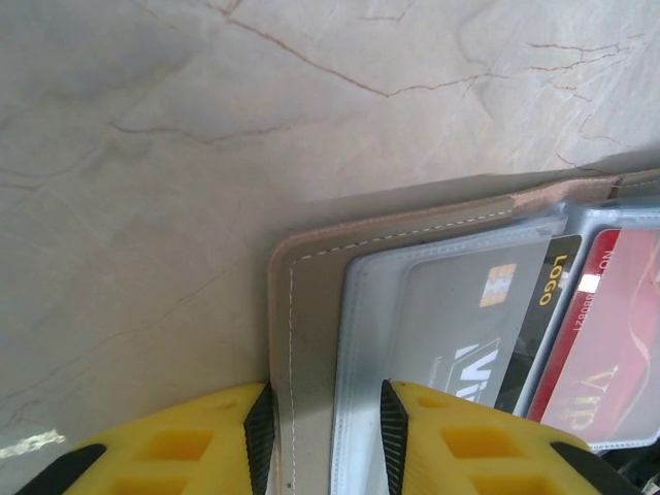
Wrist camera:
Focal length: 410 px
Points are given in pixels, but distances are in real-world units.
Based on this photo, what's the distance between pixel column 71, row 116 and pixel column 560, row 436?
About 85 millimetres.
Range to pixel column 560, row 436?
Roughly 64 millimetres from the viewpoint.
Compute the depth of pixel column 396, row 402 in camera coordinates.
77 millimetres, roughly.
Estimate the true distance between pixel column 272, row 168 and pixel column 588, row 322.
Close to 107 millimetres.
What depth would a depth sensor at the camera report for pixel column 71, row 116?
That's 52 millimetres.
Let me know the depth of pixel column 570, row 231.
Pixel column 570, row 231 sits about 102 millimetres away.
